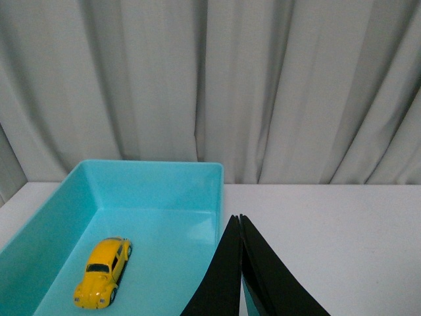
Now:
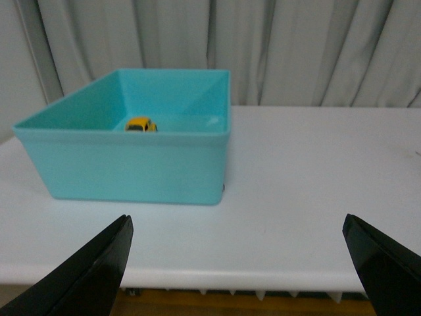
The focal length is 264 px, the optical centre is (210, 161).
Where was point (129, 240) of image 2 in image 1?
on the gripper
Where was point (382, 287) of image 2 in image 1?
on the gripper
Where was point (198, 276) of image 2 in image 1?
hidden
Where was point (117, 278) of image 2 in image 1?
on the gripper
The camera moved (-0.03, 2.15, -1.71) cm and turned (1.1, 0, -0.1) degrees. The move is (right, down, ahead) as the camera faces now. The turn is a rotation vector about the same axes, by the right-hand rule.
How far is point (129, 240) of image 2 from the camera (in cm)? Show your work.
Match in image 1: it moves with the camera, so can't triangulate
Estimated depth ≈ 9.8 cm
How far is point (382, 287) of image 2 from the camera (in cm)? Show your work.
Match in image 1: it moves with the camera, so can't triangulate
Estimated depth ≈ 8.0 cm
